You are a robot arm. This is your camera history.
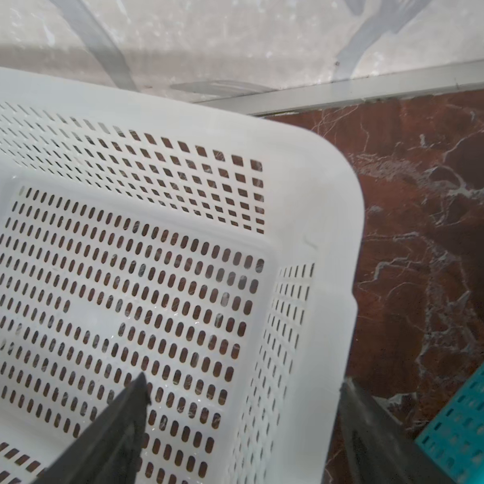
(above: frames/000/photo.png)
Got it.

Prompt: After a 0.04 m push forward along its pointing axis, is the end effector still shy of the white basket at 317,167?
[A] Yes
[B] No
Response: [A] Yes

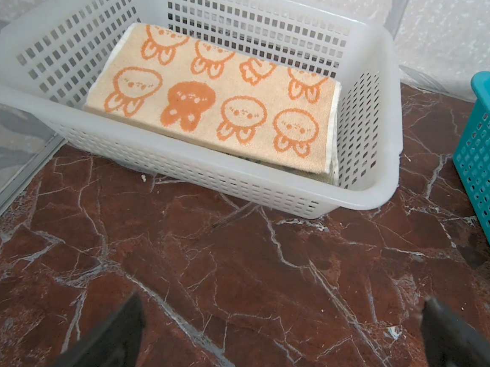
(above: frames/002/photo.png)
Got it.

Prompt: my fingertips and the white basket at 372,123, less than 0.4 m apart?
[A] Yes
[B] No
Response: [A] Yes

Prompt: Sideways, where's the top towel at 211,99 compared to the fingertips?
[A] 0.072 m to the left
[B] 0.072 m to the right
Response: [A] 0.072 m to the left

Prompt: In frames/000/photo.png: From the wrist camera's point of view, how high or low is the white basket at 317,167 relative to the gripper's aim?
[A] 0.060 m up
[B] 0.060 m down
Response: [A] 0.060 m up

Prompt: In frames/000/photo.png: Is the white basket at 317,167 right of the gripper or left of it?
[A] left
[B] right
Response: [B] right

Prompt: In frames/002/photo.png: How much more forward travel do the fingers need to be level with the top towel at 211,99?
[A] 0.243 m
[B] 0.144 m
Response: [A] 0.243 m

